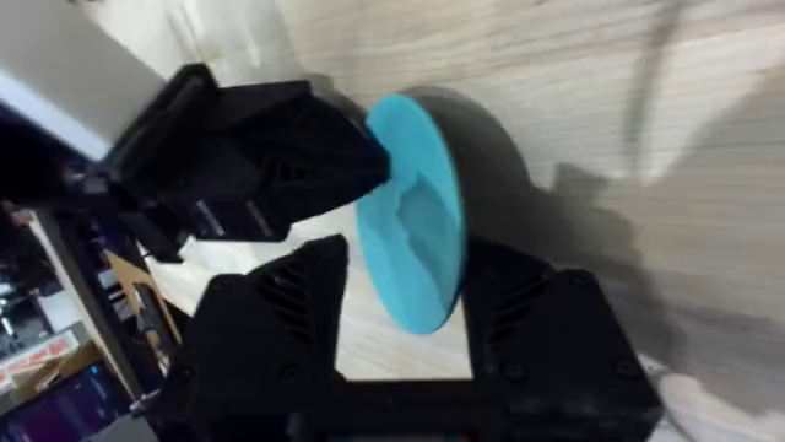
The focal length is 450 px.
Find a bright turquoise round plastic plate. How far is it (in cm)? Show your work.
Pixel: (410, 213)
Endpoints: (395, 96), (425, 333)
Size in the image = sqrt((425 - 395)^2 + (333 - 96)^2) = 239 px
True size ≈ 10.6 cm
Depth = focal length * true size / size in the image = 450 * 10.6 / 239 = 20.0 cm
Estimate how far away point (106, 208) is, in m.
0.220
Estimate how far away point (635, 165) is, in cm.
15.7
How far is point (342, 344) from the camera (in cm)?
38.5
